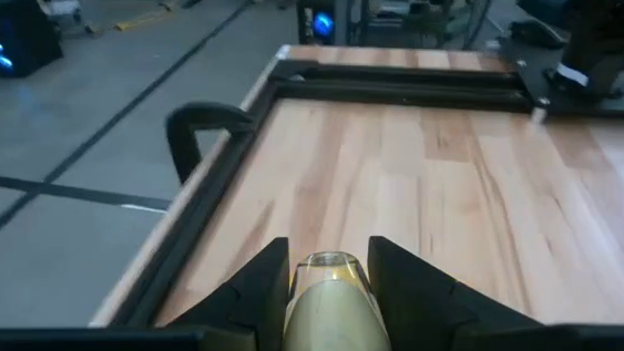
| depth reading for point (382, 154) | 37.9cm |
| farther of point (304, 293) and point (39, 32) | Point (39, 32) |
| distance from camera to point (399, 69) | 49.3cm |
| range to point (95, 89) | 245.2cm |
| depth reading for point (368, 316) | 8.4cm |
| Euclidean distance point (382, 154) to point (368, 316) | 30.5cm |
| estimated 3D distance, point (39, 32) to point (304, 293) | 356.9cm |
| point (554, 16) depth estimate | 41.7cm |
